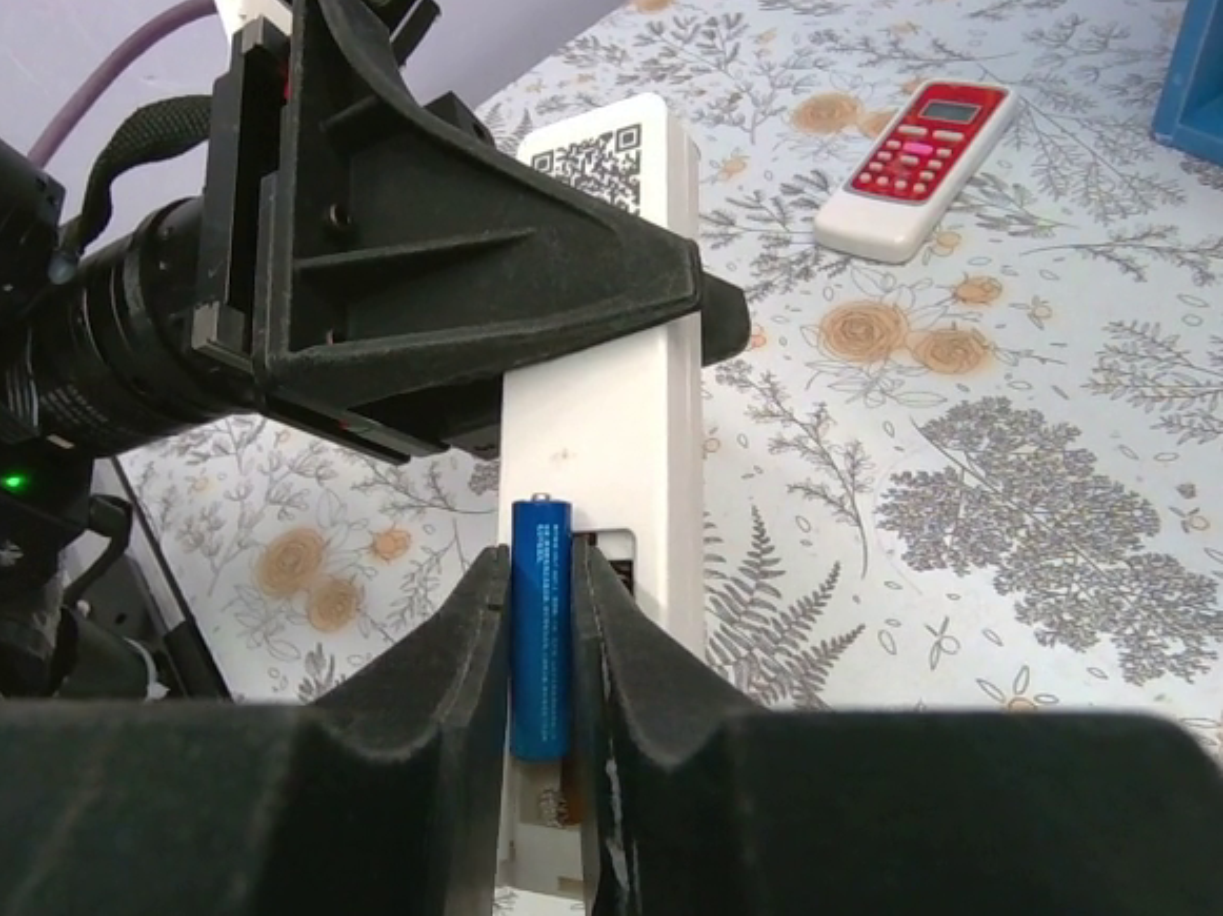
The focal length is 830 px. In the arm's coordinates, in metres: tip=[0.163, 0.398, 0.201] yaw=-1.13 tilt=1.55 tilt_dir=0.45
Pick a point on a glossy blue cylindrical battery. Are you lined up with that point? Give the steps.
Glossy blue cylindrical battery: pixel (542, 521)
Going straight down, the gripper lands at: (542, 568)
Error right in the image ≈ 0.004 m
Error up in the image ≈ 0.000 m
Image right, in the arm's axes = (cos(yaw), sin(yaw)) = (cos(-1.13), sin(-1.13)) = (0.427, -0.904)
Image up, in the arm's axes = (-sin(yaw), cos(yaw)) = (0.904, 0.427)
Move = error right × image right + error up × image up = 0.004 × (0.427, -0.904) + 0.000 × (0.904, 0.427) = (0.002, -0.004) m
Goal = tip + move = (0.163, 0.398) + (0.002, -0.004) = (0.165, 0.394) m
Distance to move = √(0.002² + (-0.004)²) = 0.004 m
Lined up (within 0.02 m)? 0.004 < 0.02, so yes
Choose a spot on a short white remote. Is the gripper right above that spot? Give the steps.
Short white remote: pixel (883, 211)
Going straight down, the gripper lands at: (542, 568)
Error right in the image ≈ 0.122 m
Error up in the image ≈ 0.277 m
Image right, in the arm's axes = (cos(yaw), sin(yaw)) = (cos(-1.13), sin(-1.13)) = (0.427, -0.904)
Image up, in the arm's axes = (-sin(yaw), cos(yaw)) = (0.904, 0.427)
Move = error right × image right + error up × image up = 0.122 × (0.427, -0.904) + 0.277 × (0.904, 0.427) = (0.303, 0.008) m
Goal = tip + move = (0.163, 0.398) + (0.303, 0.008) = (0.466, 0.406) m
Distance to move = √(0.303² + 0.008²) = 0.303 m
Lined up (within 0.02 m)? 0.303 ≥ 0.02, so no
